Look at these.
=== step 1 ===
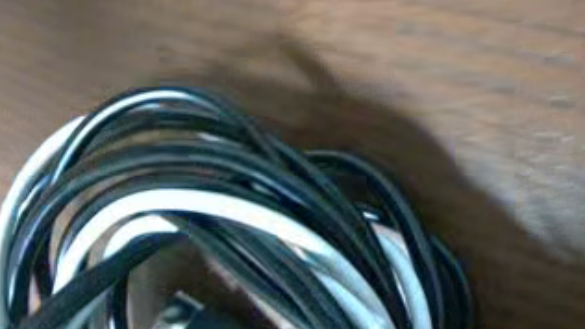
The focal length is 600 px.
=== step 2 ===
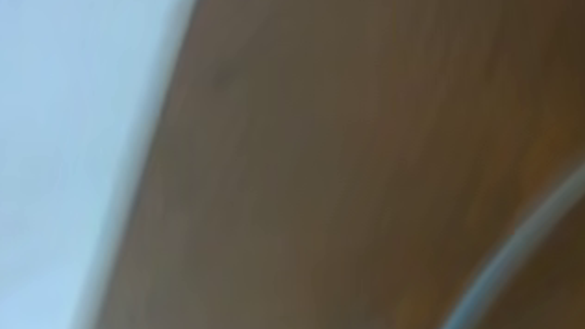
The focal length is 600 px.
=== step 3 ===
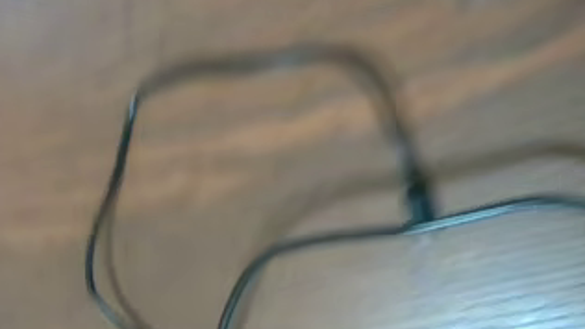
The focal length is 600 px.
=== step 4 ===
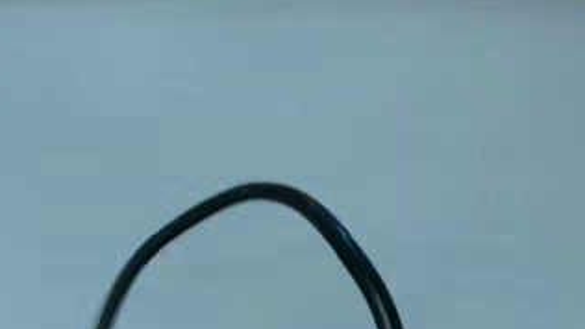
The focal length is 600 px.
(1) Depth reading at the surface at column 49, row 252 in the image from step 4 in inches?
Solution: Looks like 19.7 inches.
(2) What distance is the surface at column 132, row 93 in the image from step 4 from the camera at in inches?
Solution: Looks like 18.0 inches.
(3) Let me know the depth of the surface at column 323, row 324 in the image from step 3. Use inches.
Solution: Looks like 10.5 inches.
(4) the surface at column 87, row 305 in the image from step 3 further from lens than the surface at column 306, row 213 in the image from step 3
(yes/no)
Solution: yes
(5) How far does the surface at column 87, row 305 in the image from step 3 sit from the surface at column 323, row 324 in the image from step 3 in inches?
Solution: About 5.5 inches apart.
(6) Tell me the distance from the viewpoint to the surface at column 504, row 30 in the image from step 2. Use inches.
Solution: The surface at column 504, row 30 in the image from step 2 sits about 9.3 inches away.
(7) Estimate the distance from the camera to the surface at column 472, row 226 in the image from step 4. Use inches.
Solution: The camera is 18.4 inches from the surface at column 472, row 226 in the image from step 4.
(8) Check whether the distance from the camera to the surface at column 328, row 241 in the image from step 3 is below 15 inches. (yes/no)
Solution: yes
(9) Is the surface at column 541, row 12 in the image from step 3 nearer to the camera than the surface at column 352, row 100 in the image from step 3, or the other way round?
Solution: The surface at column 541, row 12 in the image from step 3, it seems.
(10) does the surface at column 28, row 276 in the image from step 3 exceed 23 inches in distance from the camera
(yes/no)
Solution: no
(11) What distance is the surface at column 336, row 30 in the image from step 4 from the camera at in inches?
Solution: Depth: 17.1 inches.
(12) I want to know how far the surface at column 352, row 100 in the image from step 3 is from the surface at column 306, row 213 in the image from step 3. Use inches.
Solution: My estimate is 2.1 inches.
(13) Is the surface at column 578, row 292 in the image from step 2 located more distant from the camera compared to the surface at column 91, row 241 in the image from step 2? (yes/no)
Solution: no
